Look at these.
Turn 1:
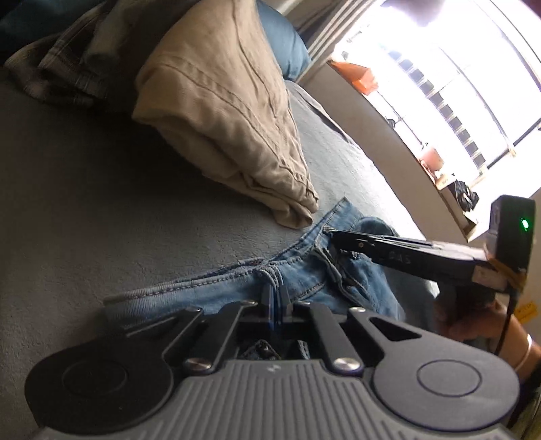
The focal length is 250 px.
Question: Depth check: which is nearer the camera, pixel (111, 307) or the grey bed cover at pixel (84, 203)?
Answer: pixel (111, 307)

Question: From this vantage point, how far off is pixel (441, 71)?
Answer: 141.3 centimetres

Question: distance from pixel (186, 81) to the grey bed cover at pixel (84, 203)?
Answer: 9.4 centimetres

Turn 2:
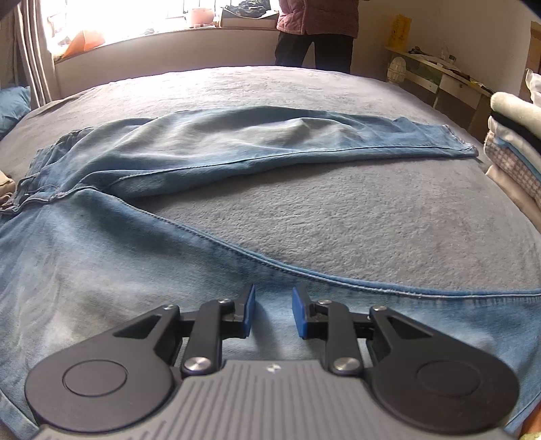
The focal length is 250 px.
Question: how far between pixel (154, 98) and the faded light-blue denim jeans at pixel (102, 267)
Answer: 45.4 centimetres

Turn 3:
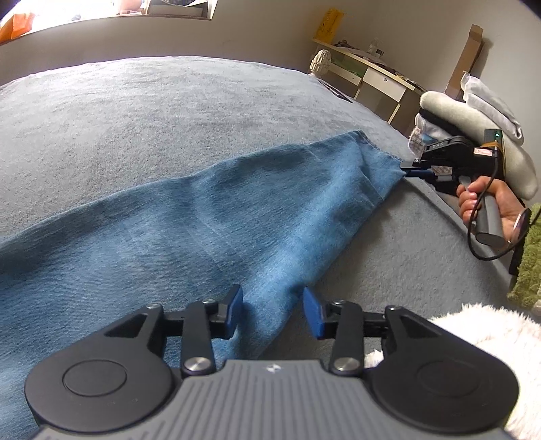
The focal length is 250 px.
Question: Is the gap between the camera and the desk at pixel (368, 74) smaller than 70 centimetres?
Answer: nope

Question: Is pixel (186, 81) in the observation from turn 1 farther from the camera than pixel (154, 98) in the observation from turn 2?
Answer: nope

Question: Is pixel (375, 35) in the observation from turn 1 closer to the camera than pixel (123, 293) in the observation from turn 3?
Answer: nope

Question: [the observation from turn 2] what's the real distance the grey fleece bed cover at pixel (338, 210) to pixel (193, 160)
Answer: 16.9 centimetres

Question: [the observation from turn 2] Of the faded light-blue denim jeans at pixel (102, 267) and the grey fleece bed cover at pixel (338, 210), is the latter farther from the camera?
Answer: yep

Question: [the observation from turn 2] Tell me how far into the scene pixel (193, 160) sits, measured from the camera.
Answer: 27.0 centimetres

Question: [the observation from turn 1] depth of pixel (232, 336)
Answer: 7.7 centimetres

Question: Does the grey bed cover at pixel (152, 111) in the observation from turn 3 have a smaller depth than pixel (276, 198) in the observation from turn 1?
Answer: nope

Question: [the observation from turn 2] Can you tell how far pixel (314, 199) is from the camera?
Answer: 24.7 centimetres

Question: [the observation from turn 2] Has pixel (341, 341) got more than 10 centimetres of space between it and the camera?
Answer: nope

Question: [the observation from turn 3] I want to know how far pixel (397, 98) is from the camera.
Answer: 112.5 centimetres

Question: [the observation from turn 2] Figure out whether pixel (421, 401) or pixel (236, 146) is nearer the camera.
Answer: pixel (421, 401)

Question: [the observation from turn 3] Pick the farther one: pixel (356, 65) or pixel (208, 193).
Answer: pixel (356, 65)

